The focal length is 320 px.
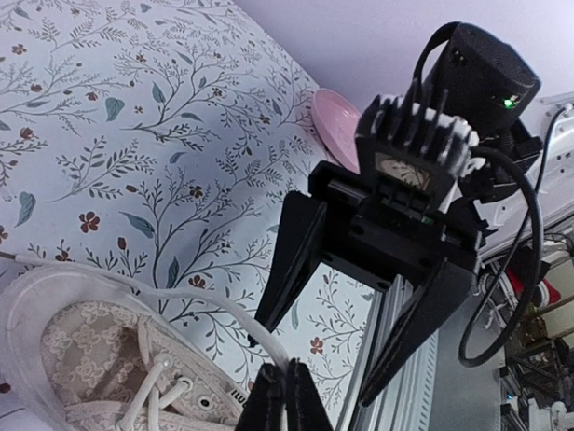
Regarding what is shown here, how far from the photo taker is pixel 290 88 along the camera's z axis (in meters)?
0.52

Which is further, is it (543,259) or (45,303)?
(543,259)

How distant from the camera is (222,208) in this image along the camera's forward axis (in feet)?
0.96

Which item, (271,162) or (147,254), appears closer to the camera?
(147,254)

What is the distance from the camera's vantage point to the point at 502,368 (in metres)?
0.62

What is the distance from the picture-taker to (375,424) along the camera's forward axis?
284 millimetres

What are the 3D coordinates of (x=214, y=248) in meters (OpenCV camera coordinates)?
(-0.061, 0.028, 0.266)

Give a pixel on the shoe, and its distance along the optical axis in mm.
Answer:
(80, 354), 128 mm

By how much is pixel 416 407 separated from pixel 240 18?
2.368 feet

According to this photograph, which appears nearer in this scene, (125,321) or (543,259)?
(125,321)

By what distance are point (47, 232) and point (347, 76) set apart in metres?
0.61

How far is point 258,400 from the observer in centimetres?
7.0

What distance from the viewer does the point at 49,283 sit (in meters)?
0.12

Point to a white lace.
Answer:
(207,295)

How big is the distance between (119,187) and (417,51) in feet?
1.92

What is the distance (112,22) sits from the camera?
303 mm

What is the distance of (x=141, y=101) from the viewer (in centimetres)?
28.3

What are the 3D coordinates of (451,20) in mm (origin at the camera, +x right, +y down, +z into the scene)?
(320, -376, 481)

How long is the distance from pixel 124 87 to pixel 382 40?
19.83 inches
